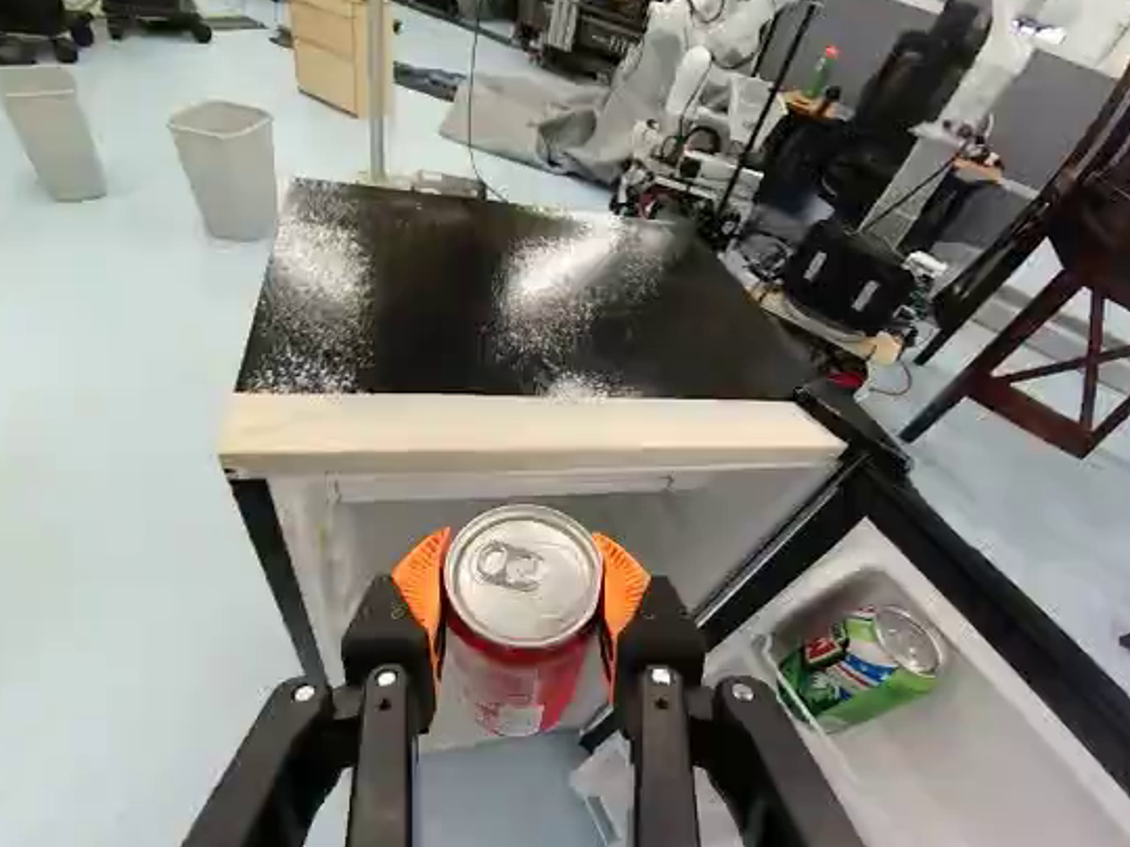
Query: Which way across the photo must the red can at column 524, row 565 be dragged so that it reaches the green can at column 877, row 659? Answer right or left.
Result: Right.
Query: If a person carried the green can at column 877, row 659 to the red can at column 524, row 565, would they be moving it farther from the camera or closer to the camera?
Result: Closer.
